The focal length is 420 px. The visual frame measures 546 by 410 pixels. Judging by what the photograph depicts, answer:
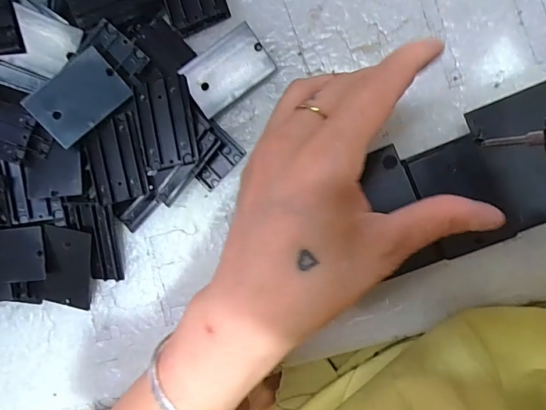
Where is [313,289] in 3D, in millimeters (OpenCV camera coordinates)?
(16, 32, 160)

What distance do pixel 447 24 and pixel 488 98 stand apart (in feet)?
0.169

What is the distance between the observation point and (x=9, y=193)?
0.274 m

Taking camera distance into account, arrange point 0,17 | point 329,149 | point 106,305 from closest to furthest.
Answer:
point 329,149, point 0,17, point 106,305

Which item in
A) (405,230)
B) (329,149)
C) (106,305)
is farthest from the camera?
(106,305)

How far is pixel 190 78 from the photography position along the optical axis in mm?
267

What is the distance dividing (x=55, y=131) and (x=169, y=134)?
0.227ft

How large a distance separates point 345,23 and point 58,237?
0.768 ft

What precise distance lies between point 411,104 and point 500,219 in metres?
0.104

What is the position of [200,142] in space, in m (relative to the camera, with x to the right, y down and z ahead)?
(-0.046, -0.039, 0.265)

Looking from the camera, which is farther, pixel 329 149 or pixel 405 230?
pixel 405 230

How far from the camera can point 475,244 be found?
8.78 inches

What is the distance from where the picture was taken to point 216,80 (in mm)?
267

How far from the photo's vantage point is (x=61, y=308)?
292 mm

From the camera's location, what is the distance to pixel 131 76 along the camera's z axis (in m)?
0.266

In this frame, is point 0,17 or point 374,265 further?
point 0,17

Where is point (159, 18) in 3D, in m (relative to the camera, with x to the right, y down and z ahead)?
(-0.076, -0.126, 0.282)

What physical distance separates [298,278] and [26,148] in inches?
8.05

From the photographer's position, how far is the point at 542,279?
0.245 metres

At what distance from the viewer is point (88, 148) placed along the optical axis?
26.7 centimetres

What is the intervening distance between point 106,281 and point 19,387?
106 mm

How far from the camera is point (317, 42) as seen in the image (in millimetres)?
266

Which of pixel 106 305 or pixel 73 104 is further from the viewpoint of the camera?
pixel 106 305
